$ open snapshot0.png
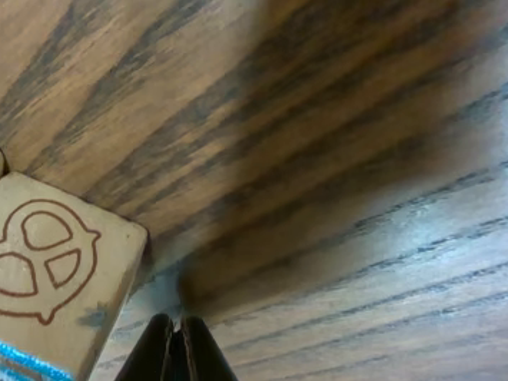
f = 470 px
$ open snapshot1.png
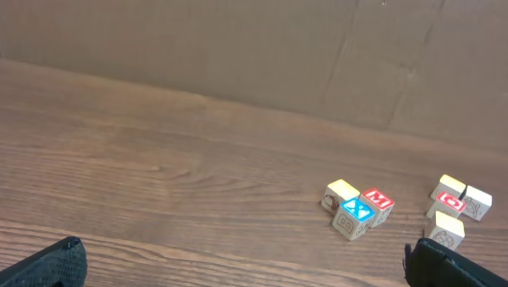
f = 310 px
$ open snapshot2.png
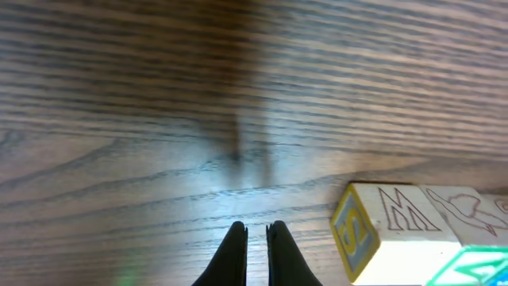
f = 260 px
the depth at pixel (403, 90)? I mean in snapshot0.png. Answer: I'd estimate 6.3 cm.
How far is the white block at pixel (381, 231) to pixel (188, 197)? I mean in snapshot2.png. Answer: Looks like 7.4 cm.
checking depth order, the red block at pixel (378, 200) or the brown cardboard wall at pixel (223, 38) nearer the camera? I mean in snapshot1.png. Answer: I'd say the red block.
